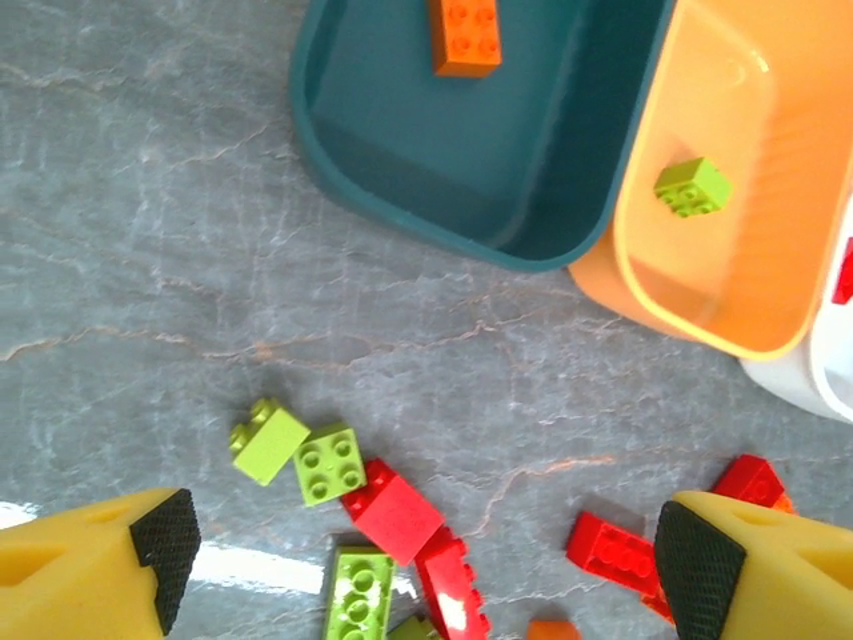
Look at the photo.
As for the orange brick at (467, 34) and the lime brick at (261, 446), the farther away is the orange brick.
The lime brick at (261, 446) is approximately 3.1 centimetres in width.
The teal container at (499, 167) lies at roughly 30.6 centimetres from the camera.
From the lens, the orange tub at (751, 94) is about 37.9 centimetres away.
